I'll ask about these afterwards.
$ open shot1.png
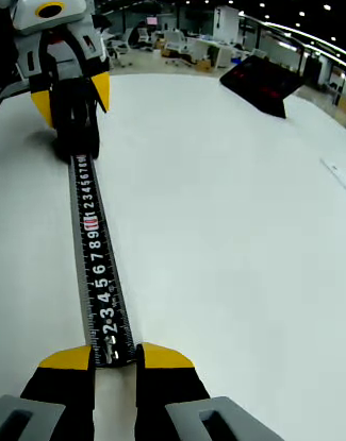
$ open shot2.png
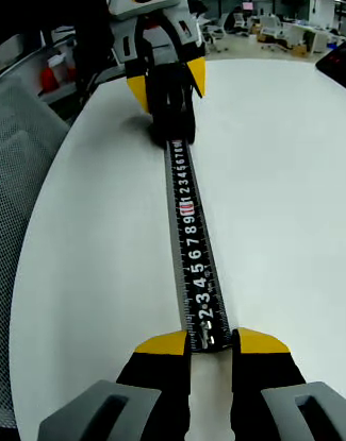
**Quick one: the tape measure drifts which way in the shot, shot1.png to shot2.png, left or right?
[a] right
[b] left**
a

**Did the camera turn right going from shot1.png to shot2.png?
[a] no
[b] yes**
a

